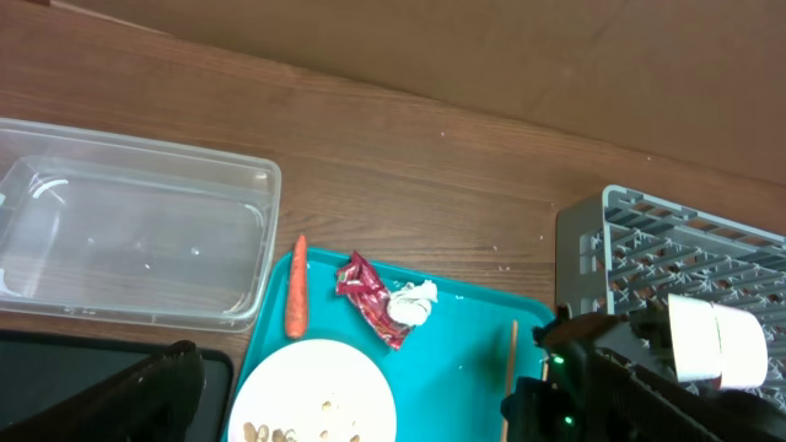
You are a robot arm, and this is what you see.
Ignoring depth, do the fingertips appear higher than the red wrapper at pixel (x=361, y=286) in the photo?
No.
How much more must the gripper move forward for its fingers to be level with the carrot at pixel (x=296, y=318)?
12 in from the fingertips.
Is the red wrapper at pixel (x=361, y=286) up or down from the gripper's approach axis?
You'd move down.
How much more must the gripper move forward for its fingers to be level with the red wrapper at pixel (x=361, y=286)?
14 in from the fingertips.
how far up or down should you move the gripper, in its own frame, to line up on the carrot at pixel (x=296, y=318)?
It's 10 in down.
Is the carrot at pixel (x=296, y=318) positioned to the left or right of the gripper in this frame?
Confirmed: left.
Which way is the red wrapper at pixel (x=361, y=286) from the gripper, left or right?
Left, as far as I can tell.
